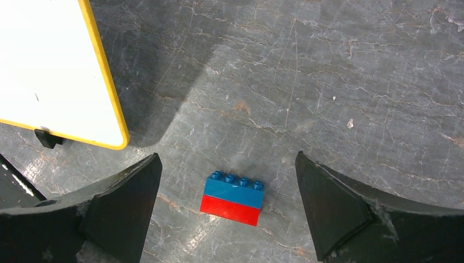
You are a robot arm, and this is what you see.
remaining TCP advance to the board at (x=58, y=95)?
Answer: Approx. 4.1 inches
Give me the side offset to the board, measured from the fingertips.
Answer: 7.1 inches to the left
